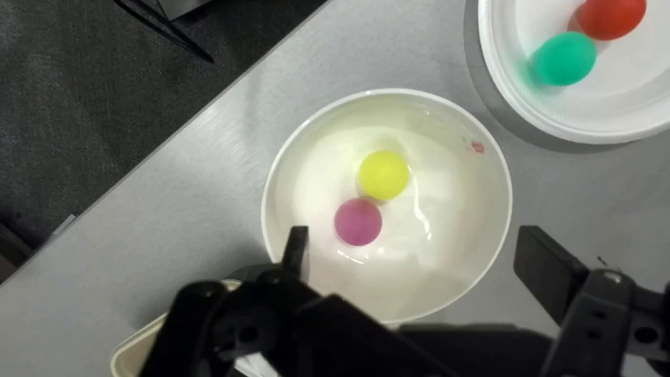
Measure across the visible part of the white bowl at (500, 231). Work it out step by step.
Real size ≈ 17.2 cm
Edges: (281, 147), (498, 252)
Size in pixels = sqrt((498 - 281)^2 + (252 - 147)^2) = 241 px
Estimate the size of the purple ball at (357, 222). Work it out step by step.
Real size ≈ 3.9 cm
Edges: (357, 198), (357, 245)
Size in pixels = 245 - 198 = 47 px
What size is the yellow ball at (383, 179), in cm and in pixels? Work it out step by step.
Real size ≈ 4.1 cm
Edges: (383, 150), (383, 202)
Size in pixels = 202 - 150 = 52 px
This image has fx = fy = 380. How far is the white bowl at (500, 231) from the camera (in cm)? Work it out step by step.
Distance from the camera = focal length * real size / size in pixels = 380 * 17.2 / 241 = 27.1 cm
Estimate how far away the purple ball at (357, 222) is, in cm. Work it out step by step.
Distance from the camera = focal length * real size / size in pixels = 380 * 3.9 / 47 = 31.5 cm
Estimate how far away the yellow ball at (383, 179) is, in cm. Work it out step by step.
Distance from the camera = focal length * real size / size in pixels = 380 * 4.1 / 52 = 30.0 cm
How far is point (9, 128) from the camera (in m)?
1.09
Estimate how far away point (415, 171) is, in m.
0.32
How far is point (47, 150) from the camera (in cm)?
111.4
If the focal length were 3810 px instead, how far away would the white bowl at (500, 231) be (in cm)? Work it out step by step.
Distance from the camera = focal length * real size / size in pixels = 3810 * 17.2 / 241 = 271.9 cm
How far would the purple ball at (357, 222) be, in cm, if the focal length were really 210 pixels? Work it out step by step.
Distance from the camera = focal length * real size / size in pixels = 210 * 3.9 / 47 = 17.4 cm
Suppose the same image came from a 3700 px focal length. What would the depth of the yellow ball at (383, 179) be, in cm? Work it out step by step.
Distance from the camera = focal length * real size / size in pixels = 3700 * 4.1 / 52 = 291.7 cm
